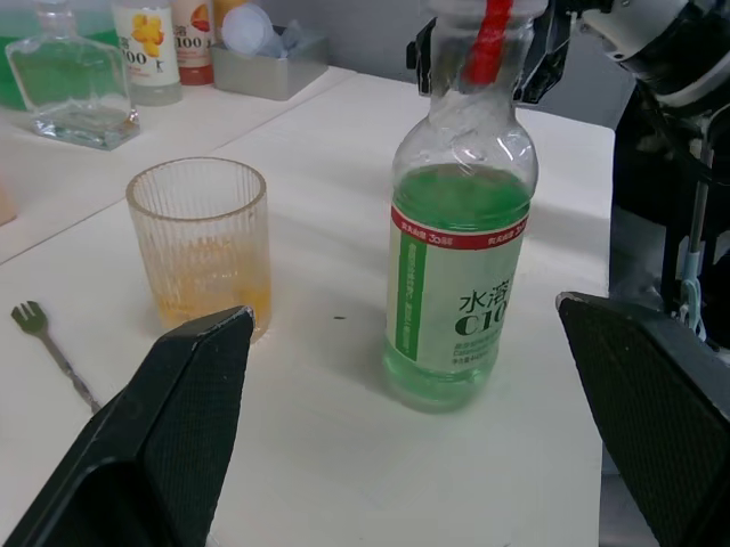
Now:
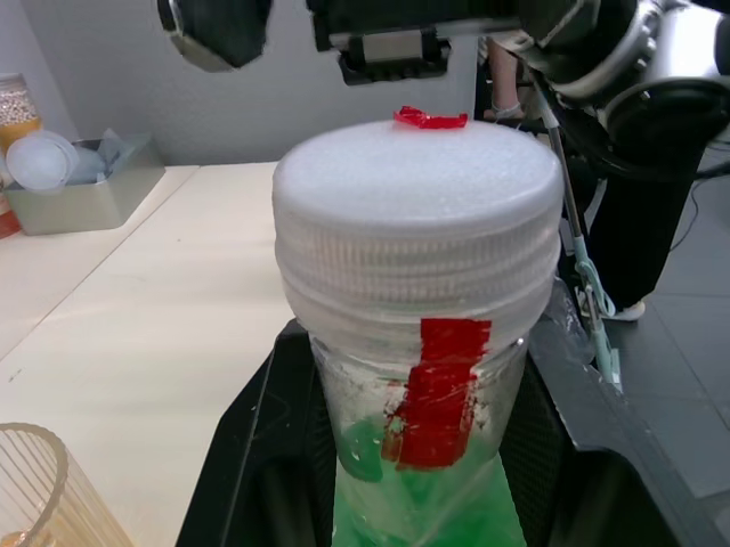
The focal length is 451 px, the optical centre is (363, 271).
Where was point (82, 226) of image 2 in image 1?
[257, 92]
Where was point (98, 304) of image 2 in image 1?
[260, 149]
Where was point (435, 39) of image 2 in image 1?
moved
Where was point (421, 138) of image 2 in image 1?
moved
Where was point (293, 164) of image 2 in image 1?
out of view
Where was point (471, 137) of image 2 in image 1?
moved
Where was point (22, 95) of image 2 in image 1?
out of view
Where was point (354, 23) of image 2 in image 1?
out of view
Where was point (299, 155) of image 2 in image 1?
out of view
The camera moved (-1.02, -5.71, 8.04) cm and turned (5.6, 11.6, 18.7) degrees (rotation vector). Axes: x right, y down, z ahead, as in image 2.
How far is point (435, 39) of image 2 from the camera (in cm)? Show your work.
Same point in image 1: it moved, so can't triangulate
Depth ≈ 14.2 cm
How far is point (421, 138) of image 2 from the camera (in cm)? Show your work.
Same point in image 1: it moved, so can't triangulate
Depth ≈ 6.5 cm
